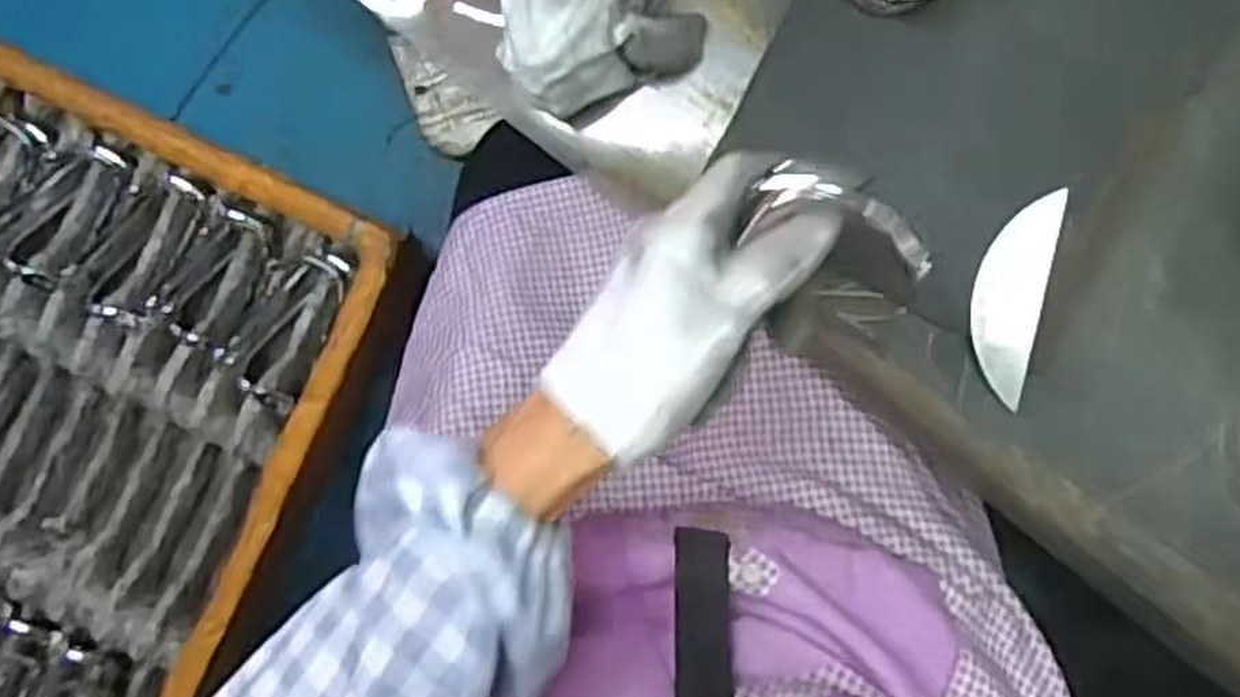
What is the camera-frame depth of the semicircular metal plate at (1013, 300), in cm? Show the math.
Opposite edges: (1064, 187), (1011, 413)
Physical size across the view ≈ 10.6 cm
Size in the image = √((1064 − 1011)² + (413 − 187)²) = 232 px
Focal length ≈ 970 px
Distance from the camera = focal length × physical size / size in the image = 970 × 10.6 / 232 = 44.3 cm
